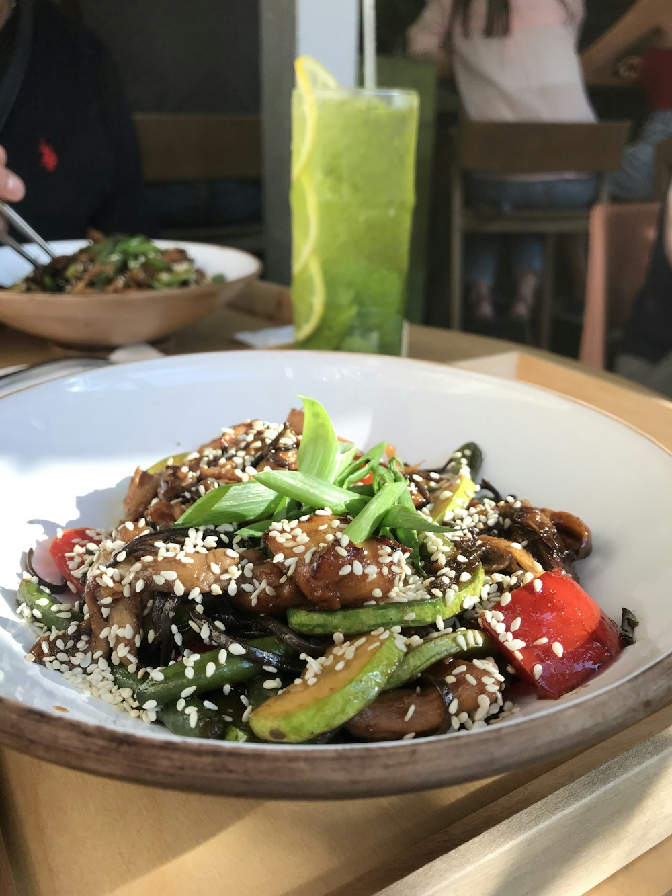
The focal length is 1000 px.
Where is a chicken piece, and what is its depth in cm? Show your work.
Pixel: (431, 704)
Endpoints: (351, 731), (502, 677)
Apparent size = √((502 - 351)² + (731 - 677)²) = 160 px
Physical size ≈ 4.6 cm
Distance from the camera = focal length · physical size / apparent size = 1000 · 4.6 / 160 = 28.8 cm
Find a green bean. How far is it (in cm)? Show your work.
Pixel: (201, 675)
Endpoints: (136, 696), (293, 650)
Apparent size = √((293 - 136)² + (696 - 650)²) = 164 px
Physical size ≈ 4.9 cm
Distance from the camera = focal length · physical size / apparent size = 1000 · 4.9 / 164 = 29.9 cm
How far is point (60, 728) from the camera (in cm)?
23.4
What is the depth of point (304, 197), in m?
0.54
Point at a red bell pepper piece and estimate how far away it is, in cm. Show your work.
Pixel: (555, 634)
Endpoints: (497, 607), (609, 662)
Apparent size = √((609 - 497)² + (662 - 607)²) = 125 px
Physical size ≈ 3.8 cm
Distance from the camera = focal length · physical size / apparent size = 1000 · 3.8 / 125 = 30.4 cm
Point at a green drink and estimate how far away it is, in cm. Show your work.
Pixel: (352, 216)
Endpoints: (349, 350), (352, 92)
Apparent size = √((352 - 349)² + (350 - 92)²) = 258 px
Physical size ≈ 13.9 cm
Distance from the camera = focal length · physical size / apparent size = 1000 · 13.9 / 258 = 53.9 cm
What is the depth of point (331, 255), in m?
0.54
